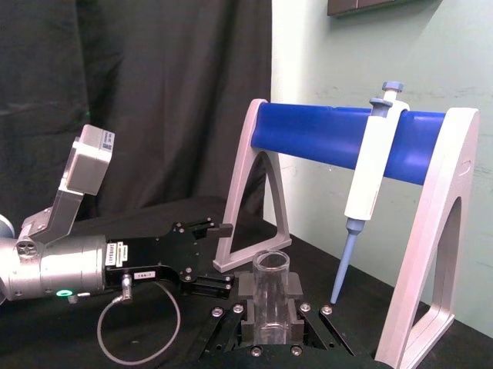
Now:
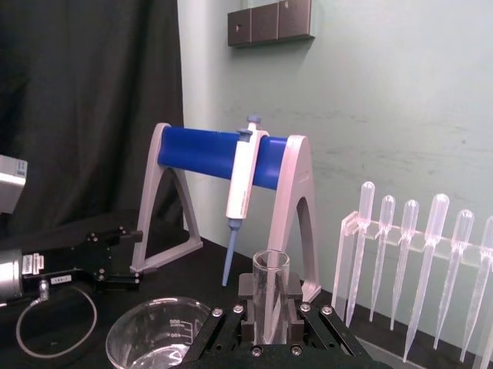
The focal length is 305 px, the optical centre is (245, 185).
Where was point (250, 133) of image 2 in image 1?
[389, 105]
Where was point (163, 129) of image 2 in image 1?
[260, 105]
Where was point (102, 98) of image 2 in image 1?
[190, 78]
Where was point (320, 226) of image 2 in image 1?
hidden
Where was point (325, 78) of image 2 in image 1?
[458, 45]
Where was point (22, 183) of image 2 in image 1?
[107, 160]
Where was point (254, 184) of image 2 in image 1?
[386, 175]
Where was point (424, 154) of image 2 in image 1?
out of view
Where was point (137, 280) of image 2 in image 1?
[228, 286]
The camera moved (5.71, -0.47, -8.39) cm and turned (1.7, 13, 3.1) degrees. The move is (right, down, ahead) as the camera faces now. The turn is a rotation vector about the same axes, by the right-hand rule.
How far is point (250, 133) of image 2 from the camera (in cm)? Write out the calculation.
In image 1: (389, 105)
Lens distortion: small
Without the rotation = (389, 105) rotated by (-1.7, -13, -3.1) degrees = (307, 115)
Disparity in x = 307 − 250 = 57 px
Pixels from centre = 307 − 245 = 62 px
Depth = (focal length × move right − pixels from centre × move ahead) / disparity = (305 × 5.71 − 62 × (-8.39)) / 57 = (1741.55 − (-520.18)) / 57 = 2261.73 / 57 = 39.7 cm
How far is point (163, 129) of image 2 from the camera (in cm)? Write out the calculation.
In image 1: (260, 105)
Lens distortion: small
Without the rotation = (260, 105) rotated by (-1.7, -13, -3.1) degrees = (186, 115)
Disparity in x = 186 − 163 = 23 px
Pixels from centre = 186 − 245 = -59 px
Depth = (focal length × move right − pixels from centre × move ahead) / disparity = (305 × 5.71 − (-59) × (-8.39)) / 23 = (1741.55 − 495.01) / 23 = 1246.54 / 23 = 54.2 cm
